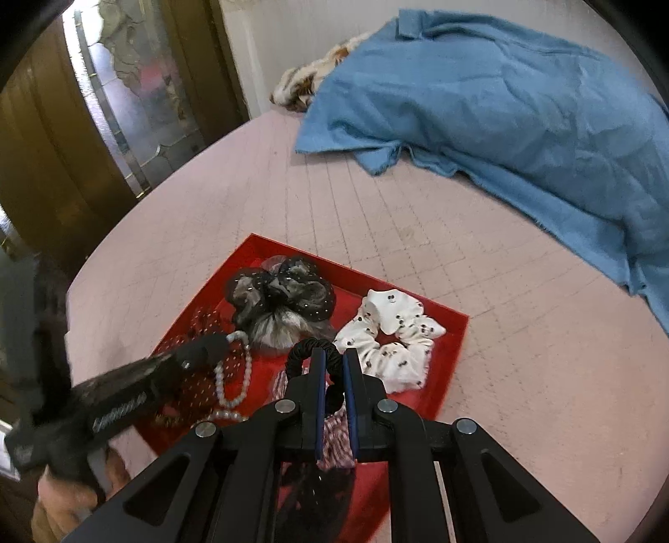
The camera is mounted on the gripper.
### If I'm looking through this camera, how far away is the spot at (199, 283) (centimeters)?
Roughly 28.3cm from the viewpoint.

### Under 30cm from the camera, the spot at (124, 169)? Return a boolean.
False

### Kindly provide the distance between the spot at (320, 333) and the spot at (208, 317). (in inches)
approx 4.3in

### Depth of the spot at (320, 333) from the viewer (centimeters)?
Roughly 21.2cm from the viewpoint.

